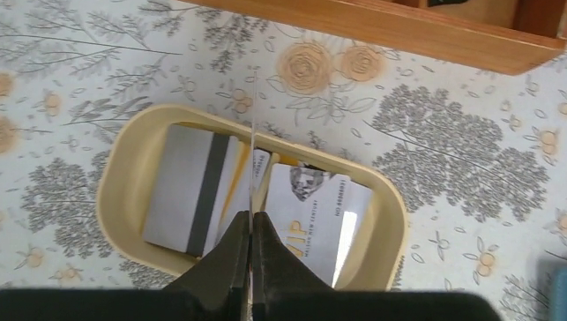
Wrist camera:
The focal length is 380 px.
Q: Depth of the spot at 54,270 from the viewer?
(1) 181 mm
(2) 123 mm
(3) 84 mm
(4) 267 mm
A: (4)
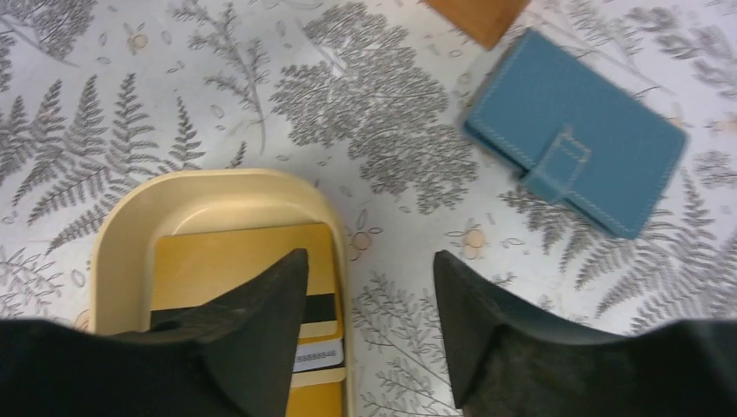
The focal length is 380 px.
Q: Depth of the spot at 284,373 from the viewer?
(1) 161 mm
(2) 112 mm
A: (2)
